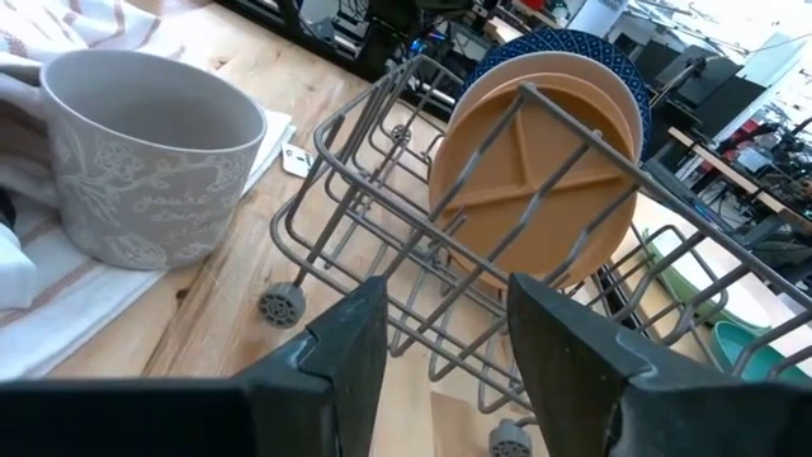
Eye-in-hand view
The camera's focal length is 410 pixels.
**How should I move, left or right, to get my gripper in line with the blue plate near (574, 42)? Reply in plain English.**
With the gripper as reference, the blue plate near (574, 42) sits to the right.

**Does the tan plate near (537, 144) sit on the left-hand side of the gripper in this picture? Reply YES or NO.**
NO

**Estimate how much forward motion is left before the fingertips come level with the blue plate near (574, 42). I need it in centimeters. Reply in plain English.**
Moving straight along its axis, the tool tip reaches the level of the blue plate near (574, 42) after 35.6 cm.

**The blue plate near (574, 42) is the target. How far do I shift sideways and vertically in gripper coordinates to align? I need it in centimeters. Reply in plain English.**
To center the blue plate near (574, 42) on the tool axis, the gripper moves 16.0 cm to the right and 8.3 cm up.

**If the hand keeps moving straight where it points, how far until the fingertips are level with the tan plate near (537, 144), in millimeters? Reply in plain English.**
Moving straight along its axis, the tool tip reaches the level of the tan plate near (537, 144) after 283 mm.

